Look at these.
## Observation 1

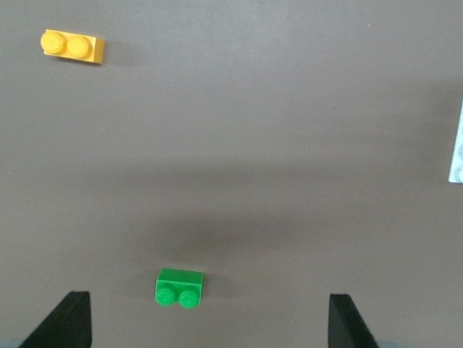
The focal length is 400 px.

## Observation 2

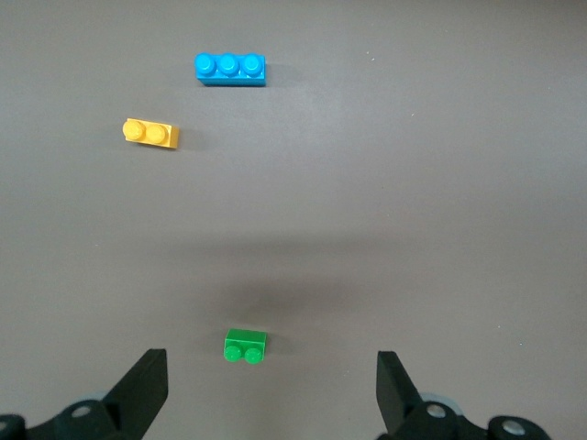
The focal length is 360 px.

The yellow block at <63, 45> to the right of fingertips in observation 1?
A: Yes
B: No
B
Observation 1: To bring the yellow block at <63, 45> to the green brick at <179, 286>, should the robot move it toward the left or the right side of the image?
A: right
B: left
A
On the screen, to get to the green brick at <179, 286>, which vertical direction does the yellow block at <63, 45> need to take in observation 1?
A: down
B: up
A
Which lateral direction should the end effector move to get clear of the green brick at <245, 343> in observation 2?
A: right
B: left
A
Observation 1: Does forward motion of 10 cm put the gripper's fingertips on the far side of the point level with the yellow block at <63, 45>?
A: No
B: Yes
A
